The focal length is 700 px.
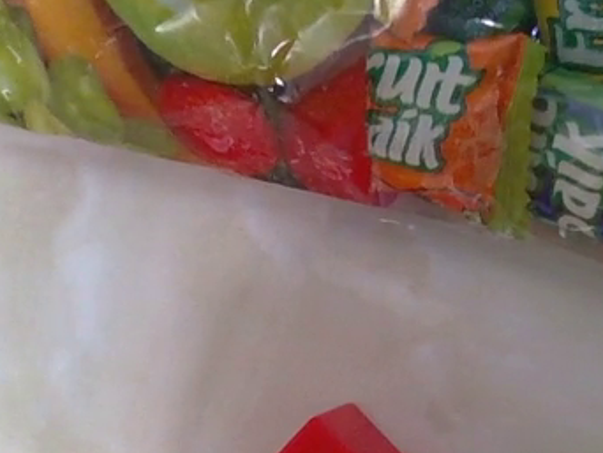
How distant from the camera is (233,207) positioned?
0.12m

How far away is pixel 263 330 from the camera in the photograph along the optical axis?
0.382 feet

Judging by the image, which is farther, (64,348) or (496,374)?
(64,348)

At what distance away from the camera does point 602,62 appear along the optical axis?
0.08m

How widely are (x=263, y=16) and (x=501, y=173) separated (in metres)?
0.04

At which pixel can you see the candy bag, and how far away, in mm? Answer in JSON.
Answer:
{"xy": [422, 59], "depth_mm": 85}

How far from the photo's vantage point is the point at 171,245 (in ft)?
0.41

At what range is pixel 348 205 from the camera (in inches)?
4.50

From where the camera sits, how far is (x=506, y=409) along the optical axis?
10.1 centimetres

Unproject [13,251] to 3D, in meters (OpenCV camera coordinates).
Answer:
(-0.052, 0.005, 0.135)

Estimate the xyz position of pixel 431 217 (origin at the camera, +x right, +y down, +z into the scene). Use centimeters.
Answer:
(2.1, -0.1, 10.9)

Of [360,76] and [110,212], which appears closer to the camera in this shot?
[360,76]

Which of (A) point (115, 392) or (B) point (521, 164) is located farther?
(A) point (115, 392)

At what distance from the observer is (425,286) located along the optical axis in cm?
10.8

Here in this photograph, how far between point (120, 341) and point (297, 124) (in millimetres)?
55

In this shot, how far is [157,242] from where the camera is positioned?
0.411ft

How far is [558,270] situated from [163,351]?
0.222 feet

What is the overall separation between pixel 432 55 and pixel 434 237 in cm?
3.3
